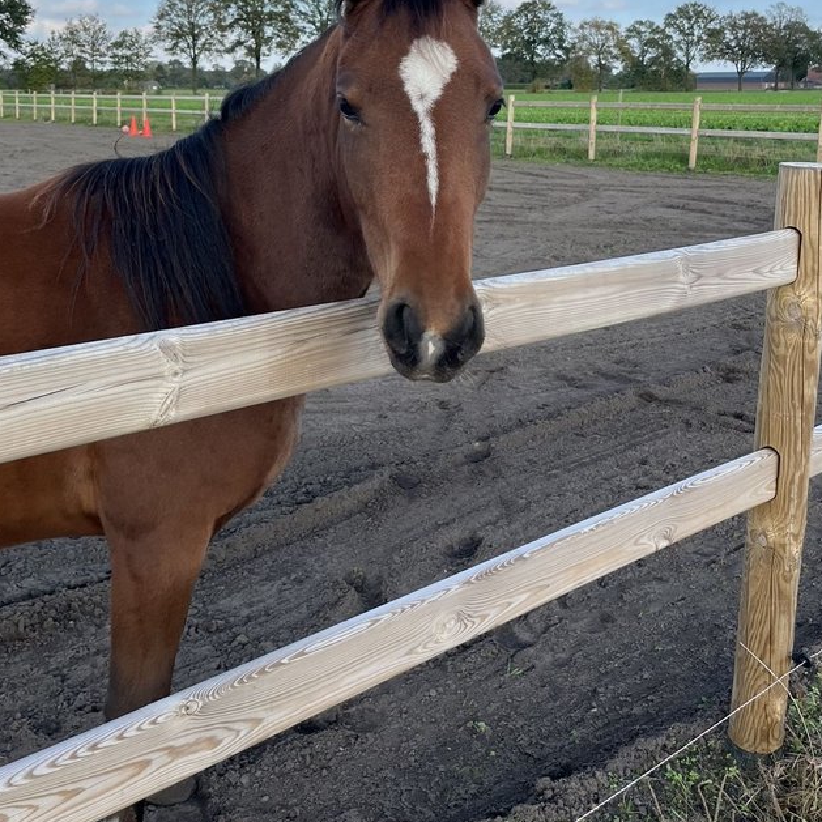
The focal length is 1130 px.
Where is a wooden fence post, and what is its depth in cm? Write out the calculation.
Location: (789, 450)
Endpoints: (752, 750), (813, 162)
Apparent size = √((813 − 752)² + (750 − 162)²) = 591 px
Real size ≈ 109.5 cm
Distance from the camera = focal length × real size ÷ apparent size = 1130 × 109.5 ÷ 591 = 209.4 cm
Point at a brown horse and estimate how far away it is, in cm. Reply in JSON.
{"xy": [212, 255], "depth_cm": 194.2}
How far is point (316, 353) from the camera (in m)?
1.731
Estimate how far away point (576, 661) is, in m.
2.265
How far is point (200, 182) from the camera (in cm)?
196.9
